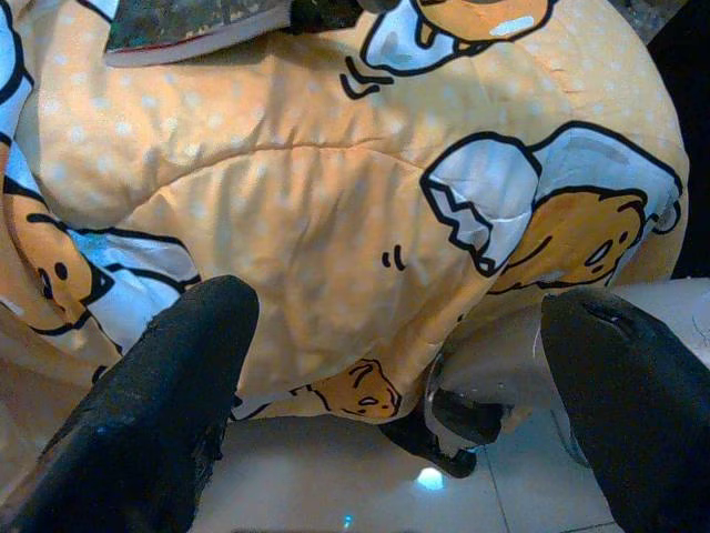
What distance is pixel <357, 401> from the camera at, in inches? Answer in a sentence.
Answer:
From the look of it, pixel <357, 401> is 24 inches from the camera.
How far off is pixel <123, 267> from whoever took this picture, in inches? Answer in a sentence.
Answer:
The depth of pixel <123, 267> is 12 inches.
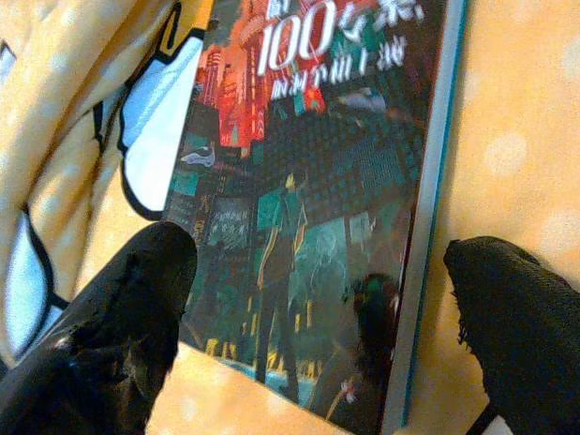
What distance is pixel <369, 149> from the camera at, in inches? Answer in a sentence.
Answer:
From the look of it, pixel <369, 149> is 5 inches from the camera.
How far off is pixel <207, 109> from whoever took this picture, in inches? Answer in a sentence.
Answer:
The depth of pixel <207, 109> is 7 inches.
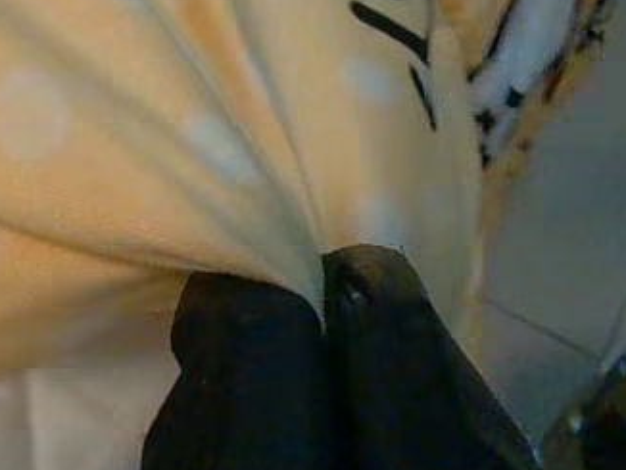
What distance is pixel <298, 411> from the camera at, in inches? Answer in a sentence.
Answer:
From the look of it, pixel <298, 411> is 3 inches from the camera.
How far off is pixel <335, 71> from whoever took this picture, in inches? Answer in a sentence.
Answer:
The depth of pixel <335, 71> is 5 inches.
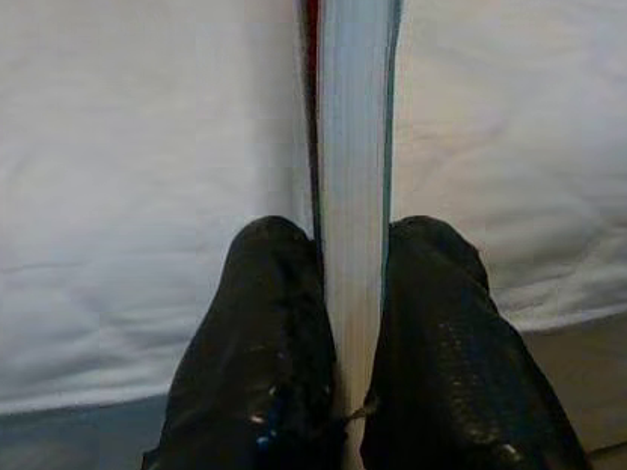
What distance is pixel <516, 136> from the camera at, in inches? Answer in a sentence.
Answer:
From the look of it, pixel <516, 136> is 16 inches from the camera.
How far off is pixel <104, 333> from whoever took this picture, in inches? Answer in a sentence.
Answer:
The depth of pixel <104, 333> is 15 inches.
